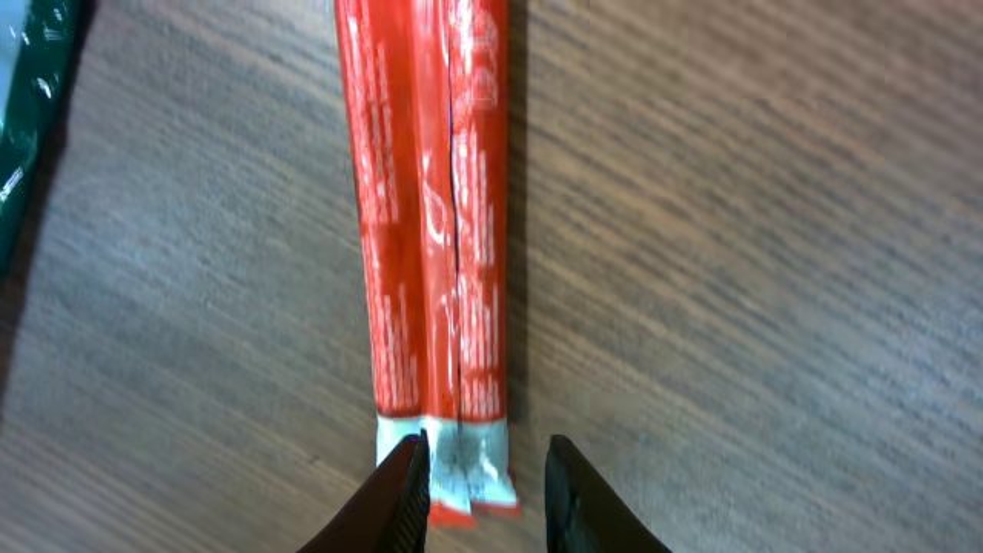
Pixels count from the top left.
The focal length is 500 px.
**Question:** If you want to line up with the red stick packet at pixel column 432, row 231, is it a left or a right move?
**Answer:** Left, judging by the image.

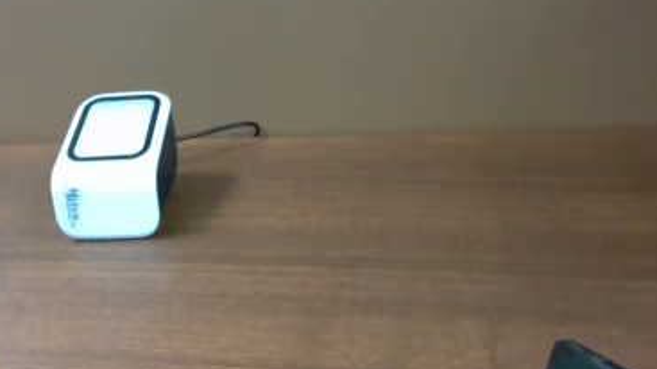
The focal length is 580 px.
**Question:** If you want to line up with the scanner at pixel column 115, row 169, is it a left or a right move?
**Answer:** Left, judging by the image.

